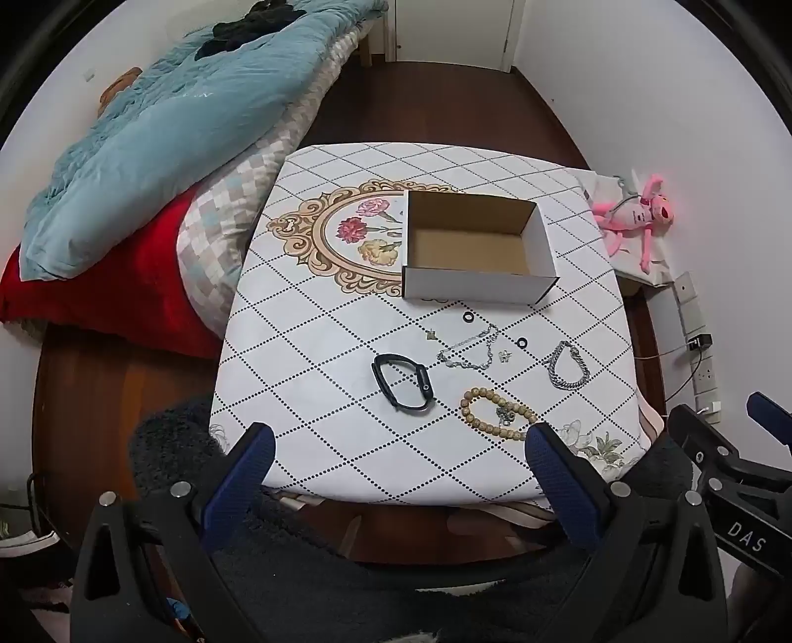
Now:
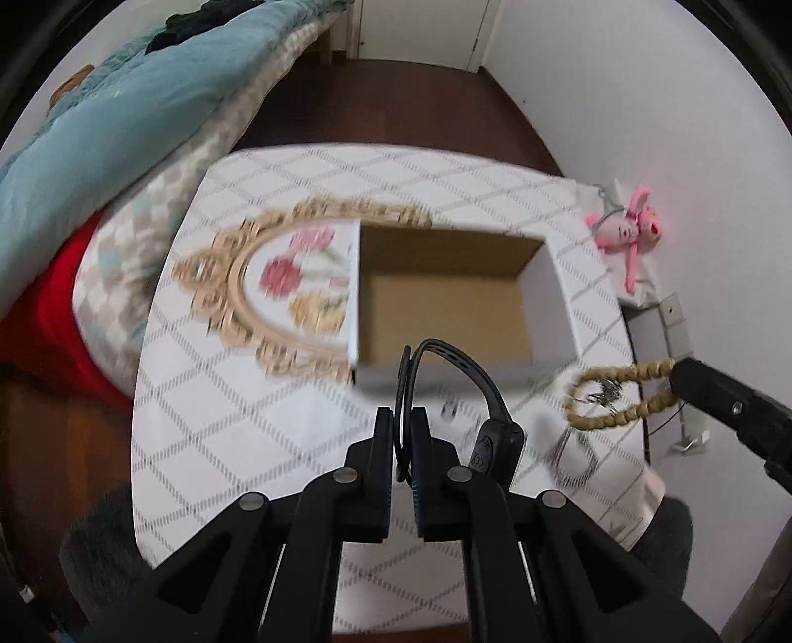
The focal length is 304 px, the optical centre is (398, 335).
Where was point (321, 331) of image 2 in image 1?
[381, 263]
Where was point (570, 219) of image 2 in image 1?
[571, 196]
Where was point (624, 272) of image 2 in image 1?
[640, 253]
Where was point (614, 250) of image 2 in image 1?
[631, 233]
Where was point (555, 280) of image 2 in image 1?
[542, 229]
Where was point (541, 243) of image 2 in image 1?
[533, 204]
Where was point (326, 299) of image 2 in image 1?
[385, 245]
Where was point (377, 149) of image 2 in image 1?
[418, 145]
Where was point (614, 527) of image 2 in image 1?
[610, 439]
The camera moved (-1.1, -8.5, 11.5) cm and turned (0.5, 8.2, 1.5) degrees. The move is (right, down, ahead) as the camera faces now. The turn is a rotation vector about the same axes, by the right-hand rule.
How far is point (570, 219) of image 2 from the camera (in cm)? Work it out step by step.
In image 1: (571, 196)
Lens distortion: too large to triangulate
Depth by eye ≈ 37.0 cm
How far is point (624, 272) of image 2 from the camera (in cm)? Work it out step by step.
In image 1: (640, 253)
Lens distortion: too large to triangulate
Depth by eye ≈ 68.1 cm
